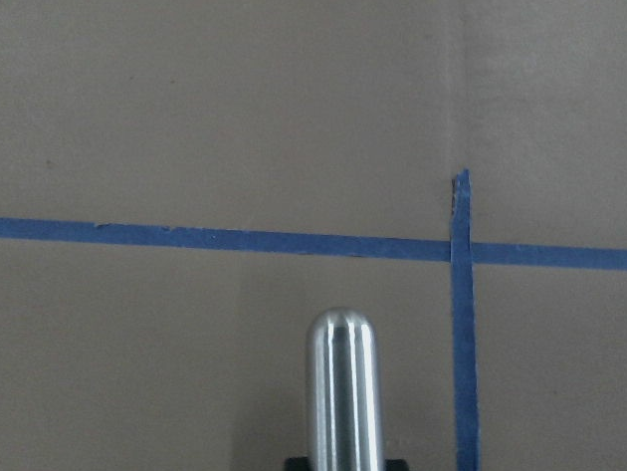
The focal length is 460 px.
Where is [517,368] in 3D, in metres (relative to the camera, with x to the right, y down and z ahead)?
(0.087, 0.057, 0.197)

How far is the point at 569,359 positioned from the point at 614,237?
0.204 ft

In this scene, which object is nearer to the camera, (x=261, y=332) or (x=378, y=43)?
(x=261, y=332)

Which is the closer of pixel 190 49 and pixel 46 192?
pixel 46 192

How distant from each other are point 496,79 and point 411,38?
0.048m

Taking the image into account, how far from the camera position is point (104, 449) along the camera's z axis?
188 millimetres

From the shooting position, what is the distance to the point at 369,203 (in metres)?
0.218

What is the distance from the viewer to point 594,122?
230 mm

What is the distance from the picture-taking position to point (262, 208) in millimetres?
217

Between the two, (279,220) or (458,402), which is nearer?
(458,402)

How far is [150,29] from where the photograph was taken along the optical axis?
244mm

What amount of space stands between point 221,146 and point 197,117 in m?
0.020

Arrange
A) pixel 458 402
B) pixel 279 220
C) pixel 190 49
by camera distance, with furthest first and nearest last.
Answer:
pixel 190 49 → pixel 279 220 → pixel 458 402

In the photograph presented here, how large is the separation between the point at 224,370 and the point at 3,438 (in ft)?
0.307

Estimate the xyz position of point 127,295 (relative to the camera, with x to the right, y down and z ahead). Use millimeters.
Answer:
(-82, 26, 205)

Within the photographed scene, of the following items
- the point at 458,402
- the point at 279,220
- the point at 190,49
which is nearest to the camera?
the point at 458,402

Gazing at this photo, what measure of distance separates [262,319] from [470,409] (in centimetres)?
9.5

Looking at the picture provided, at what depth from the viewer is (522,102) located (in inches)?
9.18

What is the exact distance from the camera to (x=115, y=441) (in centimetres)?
18.9

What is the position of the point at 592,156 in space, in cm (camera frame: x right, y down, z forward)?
(13.6, -3.8, 22.5)

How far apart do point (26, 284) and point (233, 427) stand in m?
0.112

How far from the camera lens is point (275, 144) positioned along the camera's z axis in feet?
0.741

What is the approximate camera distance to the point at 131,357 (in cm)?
19.8
